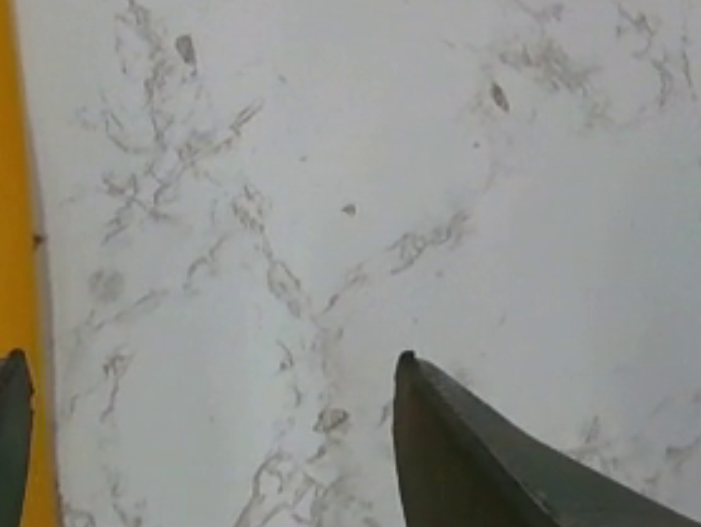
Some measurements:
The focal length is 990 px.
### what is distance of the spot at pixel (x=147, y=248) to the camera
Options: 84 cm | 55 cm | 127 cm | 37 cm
37 cm

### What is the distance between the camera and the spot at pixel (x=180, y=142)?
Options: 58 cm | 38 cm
38 cm

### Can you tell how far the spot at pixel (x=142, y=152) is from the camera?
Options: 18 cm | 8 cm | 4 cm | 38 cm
38 cm

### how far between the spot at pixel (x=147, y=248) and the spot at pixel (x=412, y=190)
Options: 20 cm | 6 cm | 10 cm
10 cm

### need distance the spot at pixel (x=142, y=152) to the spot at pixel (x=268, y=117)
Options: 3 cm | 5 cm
5 cm

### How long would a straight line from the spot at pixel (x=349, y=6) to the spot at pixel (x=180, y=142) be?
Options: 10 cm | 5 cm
10 cm

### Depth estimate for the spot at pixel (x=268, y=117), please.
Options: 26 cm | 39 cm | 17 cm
39 cm

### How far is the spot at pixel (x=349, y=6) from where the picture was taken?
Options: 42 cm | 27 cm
42 cm

